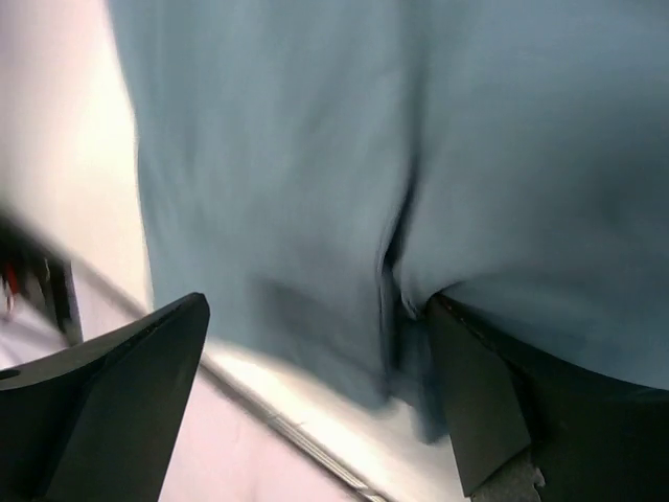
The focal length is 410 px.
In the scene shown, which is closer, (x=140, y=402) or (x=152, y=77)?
(x=140, y=402)

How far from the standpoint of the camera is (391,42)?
0.116 metres

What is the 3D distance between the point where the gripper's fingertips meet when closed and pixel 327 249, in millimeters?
21

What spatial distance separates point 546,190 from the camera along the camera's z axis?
110mm

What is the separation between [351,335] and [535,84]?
0.108m

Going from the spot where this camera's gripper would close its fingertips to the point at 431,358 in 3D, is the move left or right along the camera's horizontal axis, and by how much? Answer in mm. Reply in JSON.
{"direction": "right", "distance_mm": 42}

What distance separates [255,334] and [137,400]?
0.351ft

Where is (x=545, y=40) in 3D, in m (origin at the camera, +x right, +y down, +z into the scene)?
(0.051, -0.053, 0.099)

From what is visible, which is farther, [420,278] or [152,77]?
[152,77]

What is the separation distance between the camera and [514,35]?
10.2 centimetres

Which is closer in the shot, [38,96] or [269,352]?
[269,352]

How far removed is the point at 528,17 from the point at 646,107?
0.114 feet

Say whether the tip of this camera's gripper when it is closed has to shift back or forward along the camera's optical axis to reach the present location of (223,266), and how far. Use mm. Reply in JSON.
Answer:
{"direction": "forward", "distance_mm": 48}

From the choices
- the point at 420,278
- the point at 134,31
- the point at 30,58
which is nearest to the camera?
the point at 420,278

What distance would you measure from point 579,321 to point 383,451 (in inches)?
4.23

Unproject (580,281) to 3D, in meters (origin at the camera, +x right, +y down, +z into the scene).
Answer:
(0.069, 0.007, 0.115)

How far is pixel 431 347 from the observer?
0.481ft

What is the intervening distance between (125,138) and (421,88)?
156 mm

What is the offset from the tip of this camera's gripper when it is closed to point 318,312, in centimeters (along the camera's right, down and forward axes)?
(-0.1, 0.7, 2.4)

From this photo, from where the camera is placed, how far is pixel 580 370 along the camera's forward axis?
8.1 centimetres

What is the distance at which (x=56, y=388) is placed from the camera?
0.069 meters

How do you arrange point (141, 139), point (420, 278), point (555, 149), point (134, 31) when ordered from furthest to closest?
1. point (141, 139)
2. point (134, 31)
3. point (420, 278)
4. point (555, 149)

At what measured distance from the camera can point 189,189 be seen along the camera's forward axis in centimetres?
19.1

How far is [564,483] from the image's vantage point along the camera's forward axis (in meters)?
0.067

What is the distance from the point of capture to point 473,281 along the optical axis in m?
0.131

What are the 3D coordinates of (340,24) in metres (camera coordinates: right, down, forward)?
(0.002, -0.070, 0.122)

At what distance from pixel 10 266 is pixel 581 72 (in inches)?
16.90
